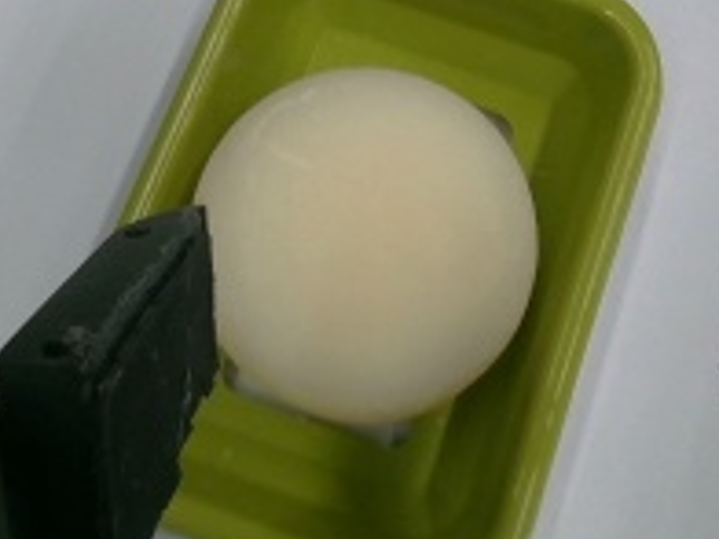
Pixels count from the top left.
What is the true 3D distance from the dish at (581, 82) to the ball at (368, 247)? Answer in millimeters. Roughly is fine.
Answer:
70 mm
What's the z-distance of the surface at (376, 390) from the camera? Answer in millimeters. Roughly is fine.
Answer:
146 mm
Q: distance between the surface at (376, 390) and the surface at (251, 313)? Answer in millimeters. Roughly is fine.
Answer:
26 mm
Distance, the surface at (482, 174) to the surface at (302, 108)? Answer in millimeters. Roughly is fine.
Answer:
35 mm
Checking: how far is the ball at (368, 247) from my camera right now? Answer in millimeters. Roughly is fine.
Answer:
141 mm
